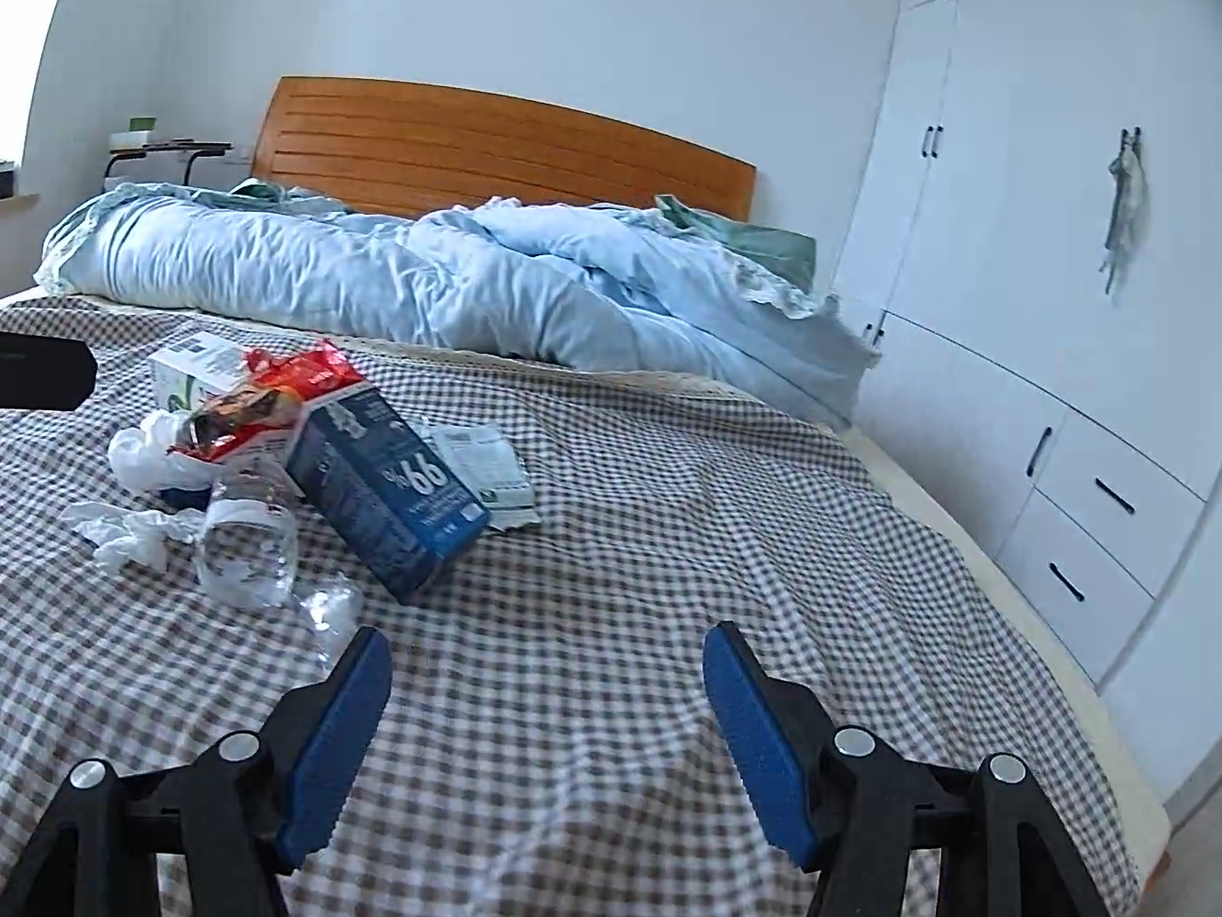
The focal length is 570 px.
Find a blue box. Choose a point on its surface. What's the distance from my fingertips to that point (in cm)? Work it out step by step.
Where the fingertips would meet: pixel (554, 642), depth ≈ 12.9 cm
Blue box: pixel (407, 518), depth ≈ 32.3 cm
Ahead = object depth - fingertip depth = 32.3 - 12.9 = 19.4 cm
Right of the fingertips ≈ -8.4 cm
Down from the fingertips ≈ -1.8 cm
Straight-line distance = sqrt(ahead^2 + right^2 + down^2) = sqrt(19.4^2 + (-8.4)^2 + (-1.8)^2) = 21.2 cm
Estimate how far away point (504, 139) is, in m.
1.65
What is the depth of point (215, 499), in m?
0.30
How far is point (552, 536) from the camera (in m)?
0.46
